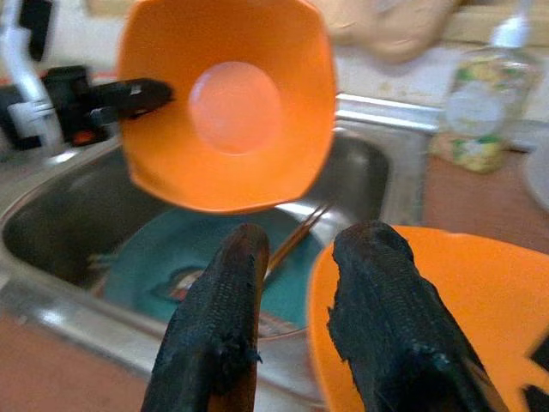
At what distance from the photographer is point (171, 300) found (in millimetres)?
364

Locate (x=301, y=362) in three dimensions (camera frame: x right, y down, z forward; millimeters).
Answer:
(16, 89, 191)

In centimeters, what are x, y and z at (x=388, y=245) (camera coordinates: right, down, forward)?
(2.9, 1.1, 8.7)

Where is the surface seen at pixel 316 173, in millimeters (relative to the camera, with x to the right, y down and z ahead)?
(38, -24, 299)

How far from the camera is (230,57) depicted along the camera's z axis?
348 millimetres

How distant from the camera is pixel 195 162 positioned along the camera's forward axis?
345 millimetres

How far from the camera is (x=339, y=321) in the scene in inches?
3.51

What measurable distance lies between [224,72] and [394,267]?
12.73 inches

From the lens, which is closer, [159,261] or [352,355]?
[352,355]

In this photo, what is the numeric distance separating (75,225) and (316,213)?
317 millimetres

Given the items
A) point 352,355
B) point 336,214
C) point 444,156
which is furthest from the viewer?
point 336,214

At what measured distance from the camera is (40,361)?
0.195 metres

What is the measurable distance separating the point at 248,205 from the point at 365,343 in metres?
0.245

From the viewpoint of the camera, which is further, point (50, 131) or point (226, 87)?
point (226, 87)

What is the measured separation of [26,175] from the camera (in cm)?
37.3

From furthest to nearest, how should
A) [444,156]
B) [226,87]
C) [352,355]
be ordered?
[444,156] → [226,87] → [352,355]

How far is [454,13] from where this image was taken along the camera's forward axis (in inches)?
17.91

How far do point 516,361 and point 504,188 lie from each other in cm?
23.6

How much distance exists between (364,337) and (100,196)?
446 millimetres

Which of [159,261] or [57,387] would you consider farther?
[159,261]

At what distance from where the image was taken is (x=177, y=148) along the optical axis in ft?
1.127

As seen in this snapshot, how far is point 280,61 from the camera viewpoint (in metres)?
0.332
